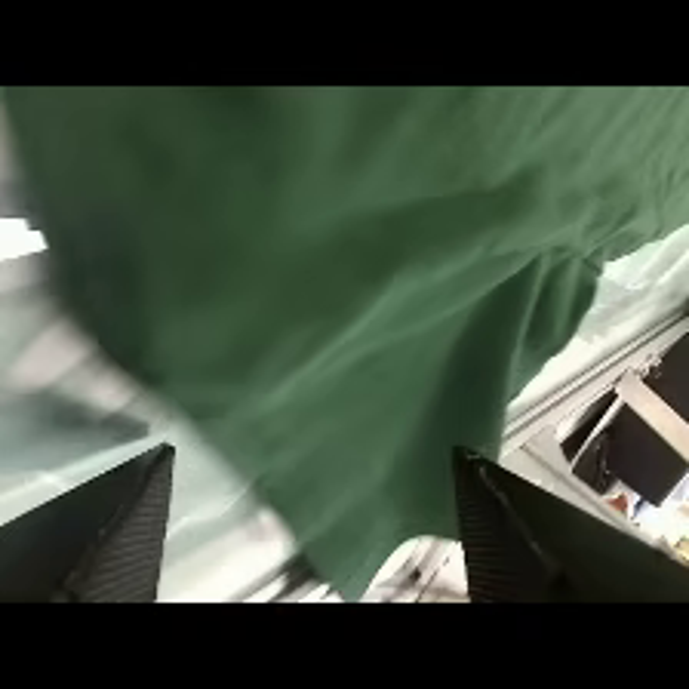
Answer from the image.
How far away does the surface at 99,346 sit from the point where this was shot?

I'd say 14.5 cm.

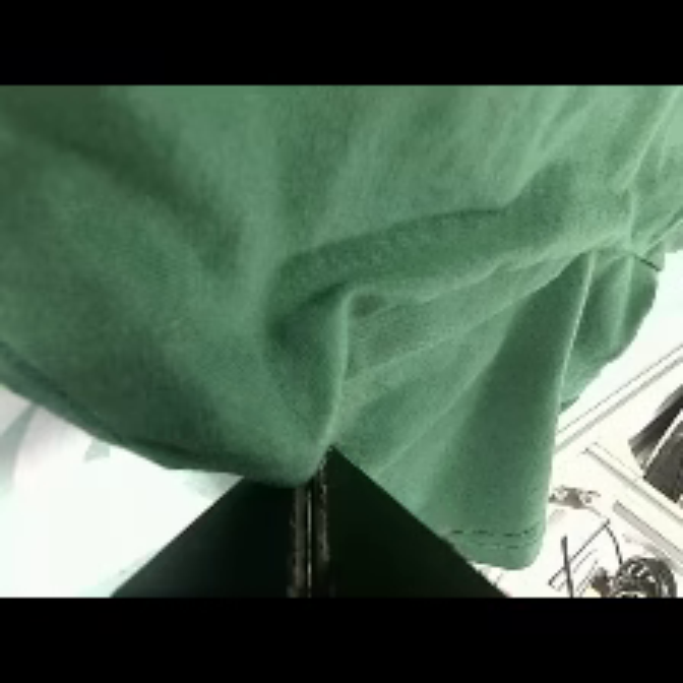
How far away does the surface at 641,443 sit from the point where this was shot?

I'd say 57.5 cm.

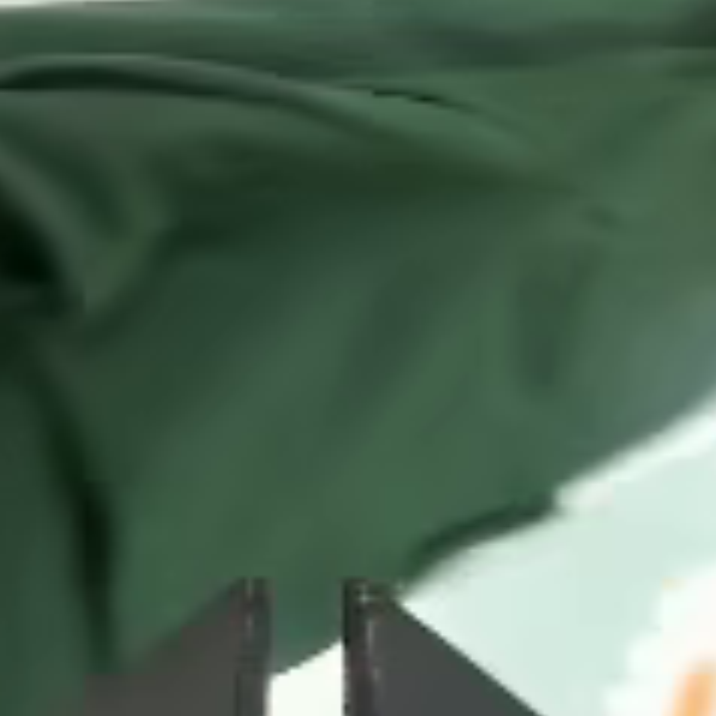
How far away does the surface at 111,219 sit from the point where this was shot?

I'd say 30.8 cm.

